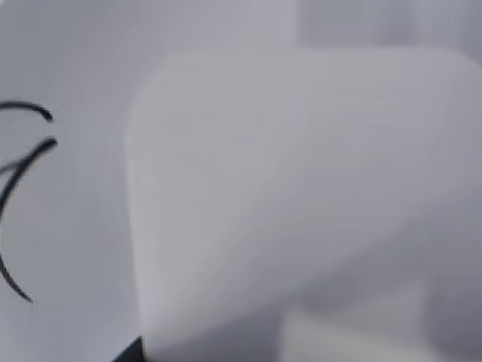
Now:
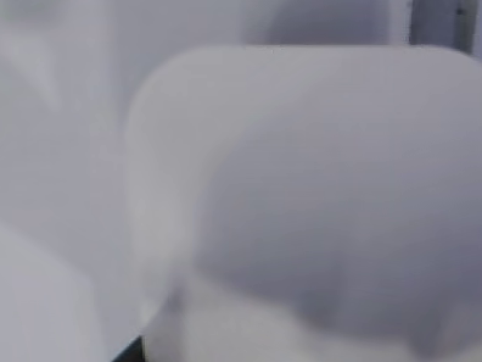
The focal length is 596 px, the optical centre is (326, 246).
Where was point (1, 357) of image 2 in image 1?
out of view
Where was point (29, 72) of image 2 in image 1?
out of view
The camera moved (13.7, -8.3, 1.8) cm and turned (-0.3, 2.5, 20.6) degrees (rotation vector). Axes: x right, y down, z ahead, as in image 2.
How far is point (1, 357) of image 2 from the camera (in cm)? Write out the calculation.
Match in image 1: out of view, so can't triangulate
Depth ≈ 14.5 cm
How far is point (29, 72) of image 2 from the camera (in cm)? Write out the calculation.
Match in image 1: out of view, so can't triangulate
Depth ≈ 12.3 cm
